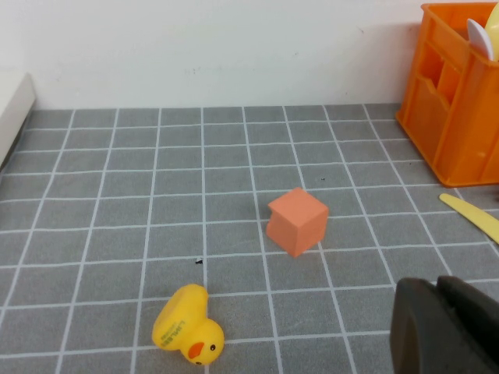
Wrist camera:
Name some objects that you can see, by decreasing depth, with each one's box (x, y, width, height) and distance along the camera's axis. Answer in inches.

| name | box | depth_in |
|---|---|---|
| orange plastic crate | [397, 3, 102, 184] | 17.5 |
| yellow plastic knife | [439, 193, 60, 51] | 17.0 |
| white plastic spoon | [467, 19, 27, 42] | 15.5 |
| orange cube | [266, 188, 62, 69] | 15.0 |
| yellow rubber duck | [152, 284, 73, 81] | 12.0 |

